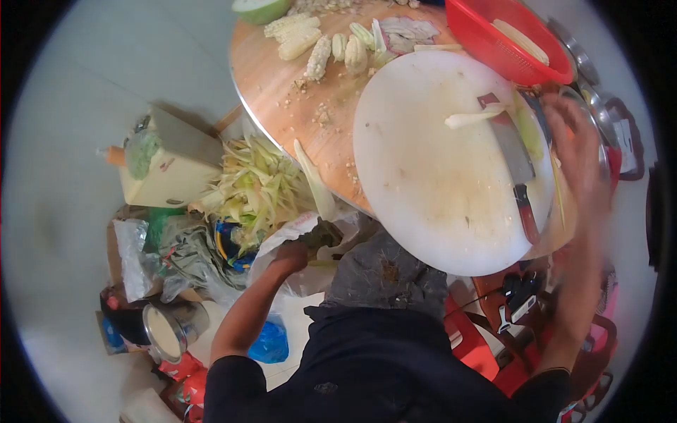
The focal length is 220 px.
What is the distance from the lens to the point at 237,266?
86.0 cm

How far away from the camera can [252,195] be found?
80.3 centimetres

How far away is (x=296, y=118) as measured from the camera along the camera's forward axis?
1.173 feet

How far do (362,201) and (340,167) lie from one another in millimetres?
67

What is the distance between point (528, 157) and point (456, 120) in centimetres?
17.1

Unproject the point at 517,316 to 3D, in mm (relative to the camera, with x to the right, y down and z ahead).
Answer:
(760, 409, 564)

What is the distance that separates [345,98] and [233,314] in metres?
0.46

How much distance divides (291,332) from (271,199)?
786 millimetres

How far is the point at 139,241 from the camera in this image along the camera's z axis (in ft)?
2.58

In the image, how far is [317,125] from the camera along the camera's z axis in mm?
353

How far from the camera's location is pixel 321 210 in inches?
13.89

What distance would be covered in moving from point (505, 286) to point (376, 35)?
0.87 meters

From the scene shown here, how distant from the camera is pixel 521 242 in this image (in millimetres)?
273

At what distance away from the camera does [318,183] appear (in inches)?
13.77

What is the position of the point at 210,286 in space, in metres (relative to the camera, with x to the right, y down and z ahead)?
(-0.560, 0.328, 0.855)

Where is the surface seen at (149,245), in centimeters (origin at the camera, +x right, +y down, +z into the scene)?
(-97.5, 15.6, 85.5)

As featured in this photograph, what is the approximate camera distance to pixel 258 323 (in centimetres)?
38.2
